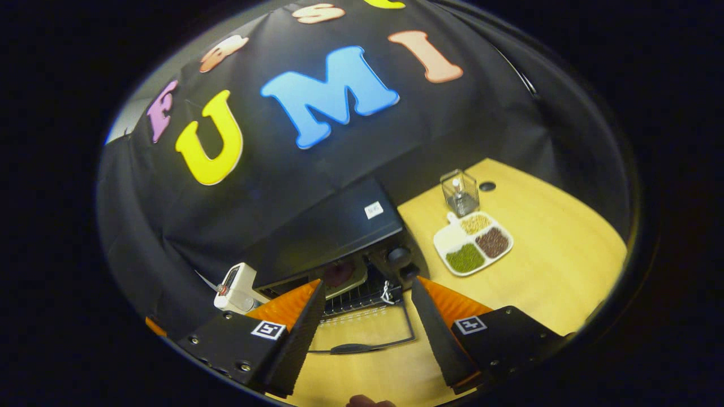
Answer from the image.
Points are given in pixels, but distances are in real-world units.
Point <516, 213> and point <349, 238> sit about 419 millimetres from each other.
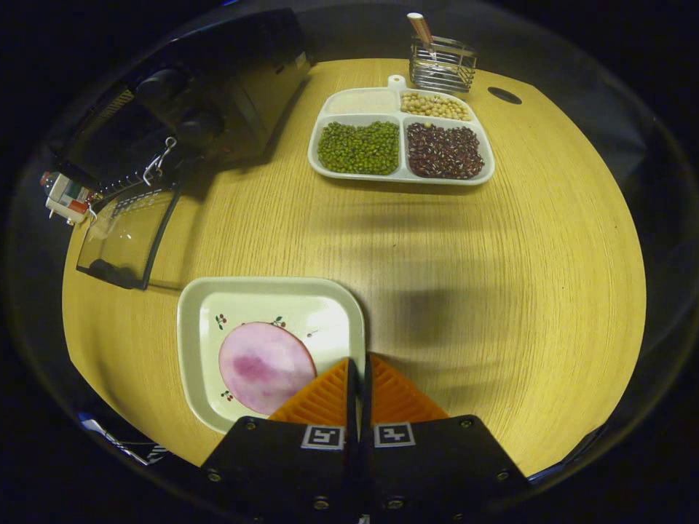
Point <345, 152> and point <449, 132> sit about 101 millimetres from each other.
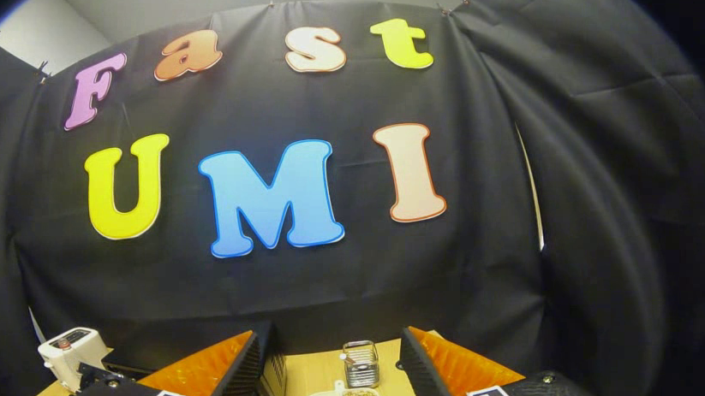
Point <165, 270> and point <197, 292> sit about 114 millimetres from each other.
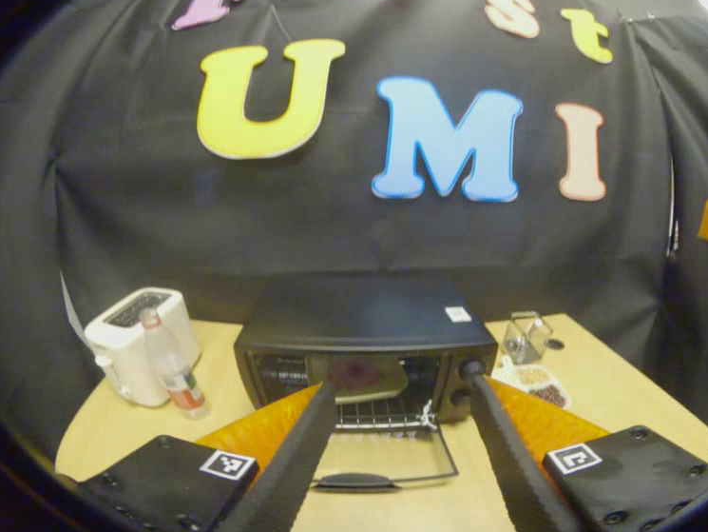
Point <346, 302> and point <213, 144> sit about 494 millimetres from each other.
